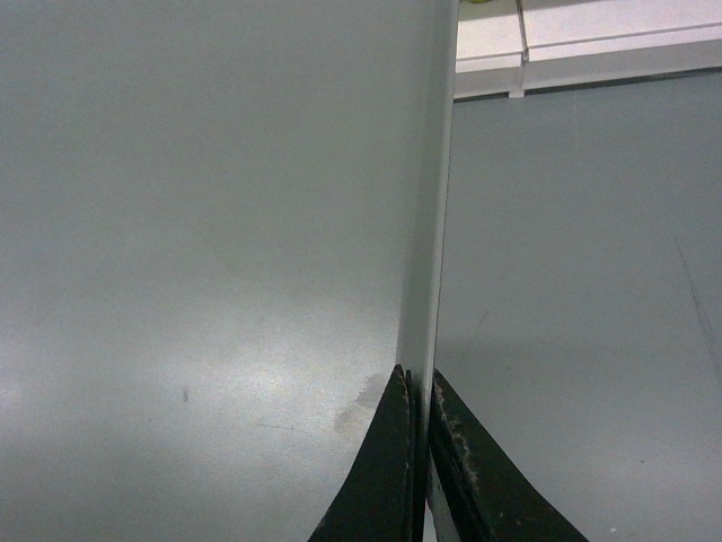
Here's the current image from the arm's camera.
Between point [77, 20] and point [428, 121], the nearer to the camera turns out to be point [428, 121].
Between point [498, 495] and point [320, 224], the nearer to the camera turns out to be point [498, 495].
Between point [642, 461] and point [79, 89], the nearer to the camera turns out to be point [79, 89].
